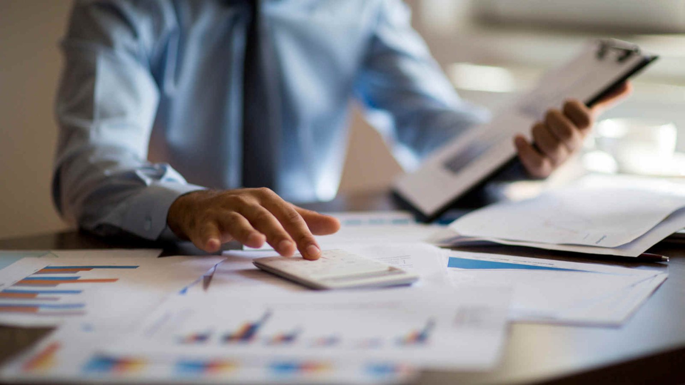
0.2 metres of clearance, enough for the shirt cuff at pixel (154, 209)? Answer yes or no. yes
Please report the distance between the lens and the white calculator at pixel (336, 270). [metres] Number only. 0.644
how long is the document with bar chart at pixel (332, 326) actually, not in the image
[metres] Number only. 0.250
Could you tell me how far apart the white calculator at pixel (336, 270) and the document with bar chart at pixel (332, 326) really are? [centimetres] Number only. 10.3
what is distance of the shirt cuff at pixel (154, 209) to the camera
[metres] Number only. 0.807
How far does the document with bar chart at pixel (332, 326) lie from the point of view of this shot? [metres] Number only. 0.545
